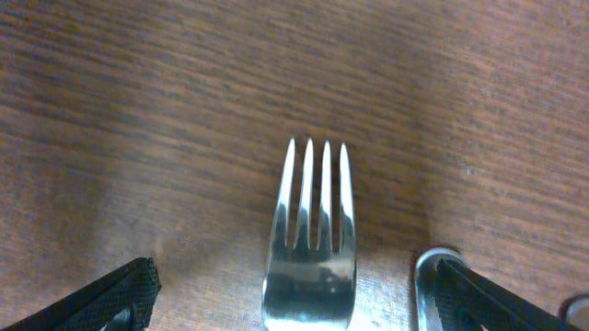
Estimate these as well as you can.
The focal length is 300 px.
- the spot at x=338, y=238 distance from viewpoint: 98 mm
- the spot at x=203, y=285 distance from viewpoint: 101 mm
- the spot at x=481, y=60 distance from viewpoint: 102 mm
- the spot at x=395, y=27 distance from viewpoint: 100 mm
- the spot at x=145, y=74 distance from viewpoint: 96 mm
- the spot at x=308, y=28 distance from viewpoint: 98 mm
